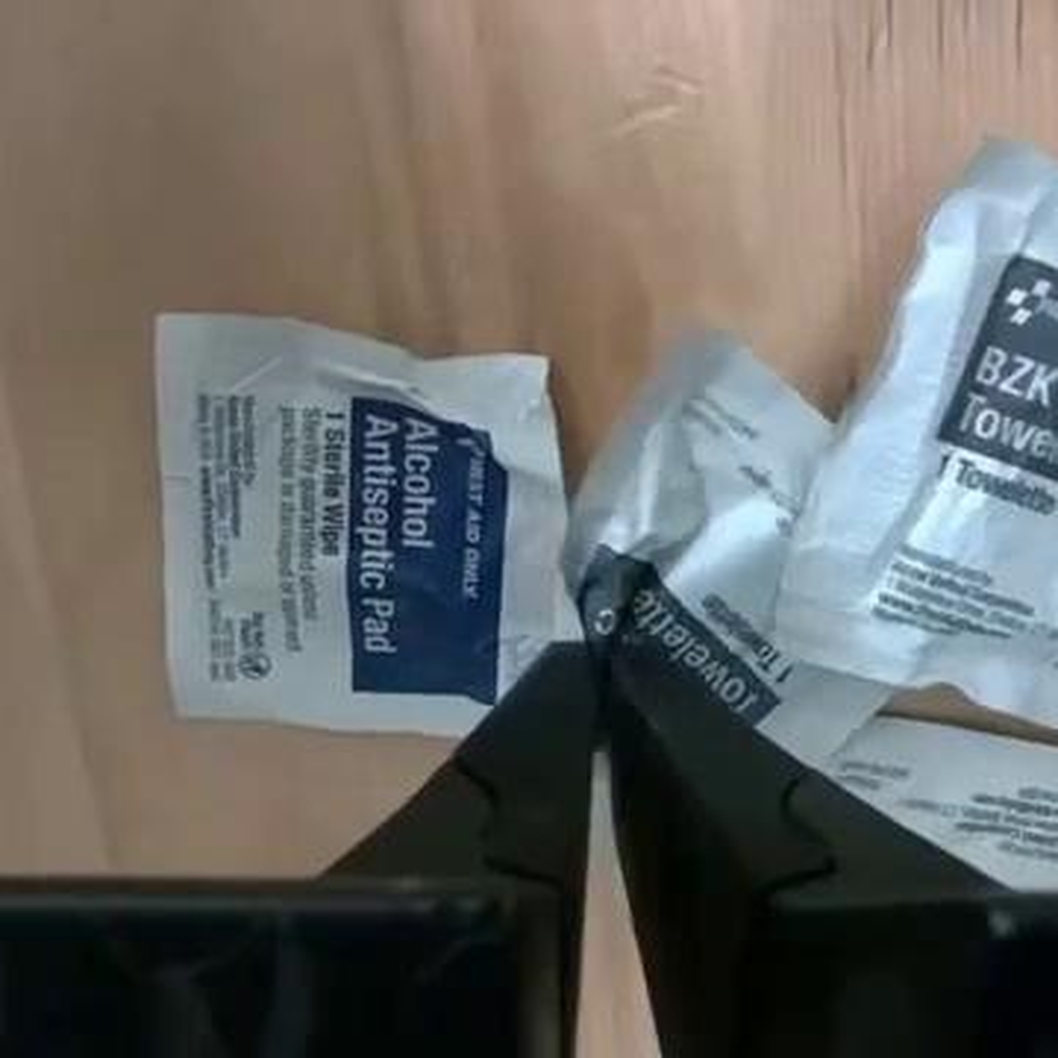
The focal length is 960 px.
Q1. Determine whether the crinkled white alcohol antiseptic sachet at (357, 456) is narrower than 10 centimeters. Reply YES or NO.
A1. YES.

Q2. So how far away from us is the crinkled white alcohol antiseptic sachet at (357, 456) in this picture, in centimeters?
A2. 10.9

